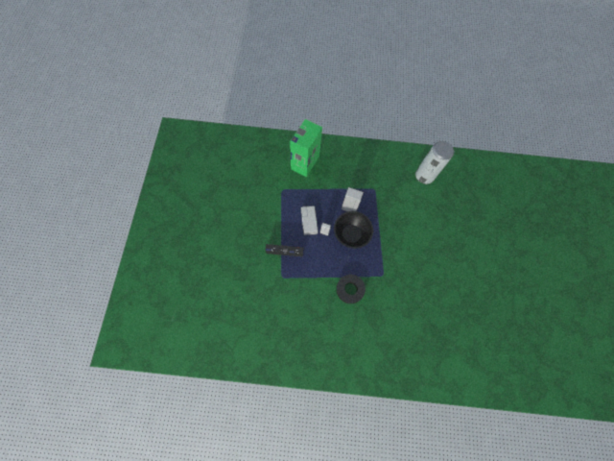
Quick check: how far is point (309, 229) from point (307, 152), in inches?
about 7.5 inches
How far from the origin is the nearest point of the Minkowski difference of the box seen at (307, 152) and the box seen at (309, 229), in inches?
about 3.9 inches
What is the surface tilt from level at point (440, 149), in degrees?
about 1 deg
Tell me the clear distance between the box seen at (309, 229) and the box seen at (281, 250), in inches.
about 1.7 inches
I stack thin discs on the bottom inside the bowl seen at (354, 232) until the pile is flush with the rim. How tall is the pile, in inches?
about 1.2 inches
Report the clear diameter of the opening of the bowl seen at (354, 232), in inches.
about 3.6 inches
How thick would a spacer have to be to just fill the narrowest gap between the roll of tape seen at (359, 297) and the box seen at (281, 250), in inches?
about 4.3 inches
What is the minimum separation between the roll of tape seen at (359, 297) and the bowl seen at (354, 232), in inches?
about 2.5 inches
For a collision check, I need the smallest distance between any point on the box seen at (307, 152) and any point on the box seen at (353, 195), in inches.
about 4.9 inches
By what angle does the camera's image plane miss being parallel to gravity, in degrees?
about 70 deg
